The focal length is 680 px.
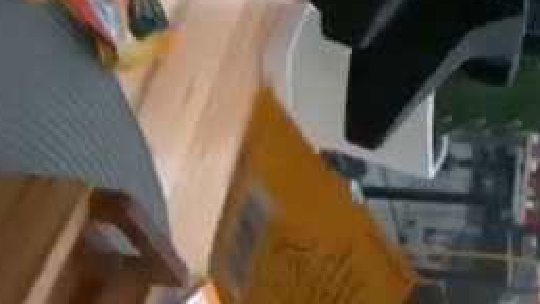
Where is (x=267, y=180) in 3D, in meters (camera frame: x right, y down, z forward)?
(0.000, 0.006, 0.147)

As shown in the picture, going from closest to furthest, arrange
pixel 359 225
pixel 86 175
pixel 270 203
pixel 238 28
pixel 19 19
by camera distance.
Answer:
pixel 359 225 < pixel 270 203 < pixel 19 19 < pixel 86 175 < pixel 238 28

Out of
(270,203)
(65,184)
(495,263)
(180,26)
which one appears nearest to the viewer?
(270,203)

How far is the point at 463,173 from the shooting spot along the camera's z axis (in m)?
3.535

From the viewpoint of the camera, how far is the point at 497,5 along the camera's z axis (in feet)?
0.735

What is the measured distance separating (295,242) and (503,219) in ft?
10.965

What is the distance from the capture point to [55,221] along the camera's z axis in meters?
0.268

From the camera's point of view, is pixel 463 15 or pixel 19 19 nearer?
pixel 463 15

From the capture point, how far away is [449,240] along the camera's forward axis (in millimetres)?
3414

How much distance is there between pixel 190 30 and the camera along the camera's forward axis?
1.452 ft

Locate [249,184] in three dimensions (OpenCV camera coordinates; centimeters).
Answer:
(-0.4, 0.7, 15.2)

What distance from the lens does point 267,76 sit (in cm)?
54.4

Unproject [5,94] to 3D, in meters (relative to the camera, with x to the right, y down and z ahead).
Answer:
(-0.107, -0.023, 0.301)

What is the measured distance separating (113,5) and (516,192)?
10.552 feet

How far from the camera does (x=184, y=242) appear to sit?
1.470 feet

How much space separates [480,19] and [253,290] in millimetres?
127

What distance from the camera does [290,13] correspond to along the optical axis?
566 millimetres

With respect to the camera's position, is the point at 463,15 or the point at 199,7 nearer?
the point at 463,15

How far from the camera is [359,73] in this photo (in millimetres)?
210

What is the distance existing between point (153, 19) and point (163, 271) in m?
0.145

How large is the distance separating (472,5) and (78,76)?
19.8 centimetres

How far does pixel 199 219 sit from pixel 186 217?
1.7cm

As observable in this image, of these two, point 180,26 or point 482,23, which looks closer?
point 482,23
